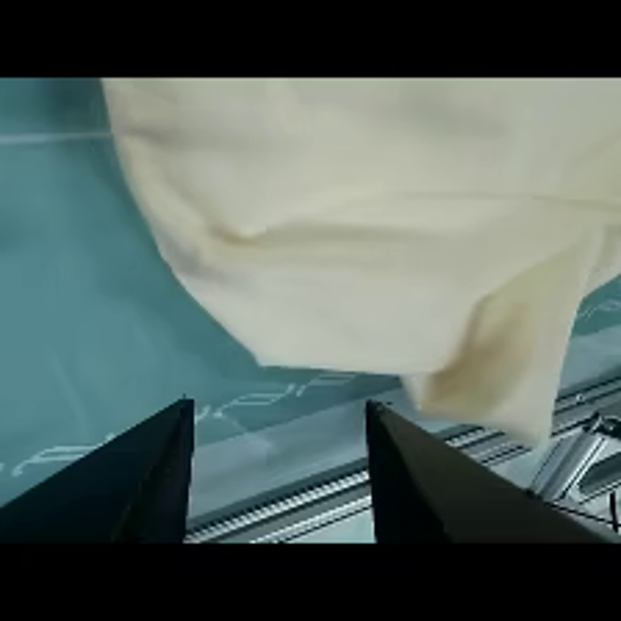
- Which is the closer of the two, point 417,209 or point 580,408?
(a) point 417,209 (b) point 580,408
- (a)
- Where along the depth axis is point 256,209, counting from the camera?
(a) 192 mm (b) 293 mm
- (a)
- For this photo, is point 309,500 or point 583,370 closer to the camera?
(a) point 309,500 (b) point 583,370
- (a)
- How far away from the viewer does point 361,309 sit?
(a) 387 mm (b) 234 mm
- (b)
